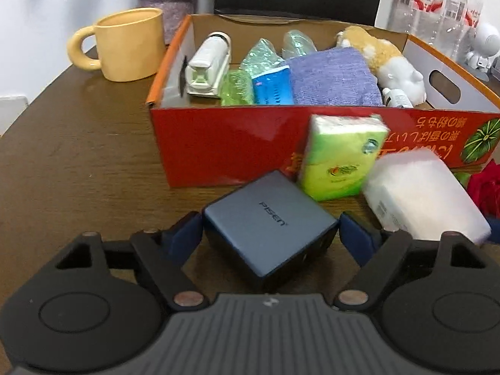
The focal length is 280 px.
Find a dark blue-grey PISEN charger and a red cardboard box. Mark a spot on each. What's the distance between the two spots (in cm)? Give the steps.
Dark blue-grey PISEN charger: pixel (268, 214), depth ≈ 15.0 cm
Red cardboard box: pixel (219, 141), depth ≈ 16.9 cm
Gap in the image plane ≈ 5.0 cm
Depth gap = 16.9 - 15.0 = 1.9 cm
Straight-line distance = √(gap in the image plane² + depth gap²) = √(5.0² + 1.9²) = 5.3 cm
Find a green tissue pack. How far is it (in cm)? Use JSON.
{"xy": [343, 153], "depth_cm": 16.5}
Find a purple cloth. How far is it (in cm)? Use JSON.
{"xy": [332, 78], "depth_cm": 26.3}
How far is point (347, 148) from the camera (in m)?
0.163
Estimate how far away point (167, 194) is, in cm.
19.1
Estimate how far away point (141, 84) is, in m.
0.313
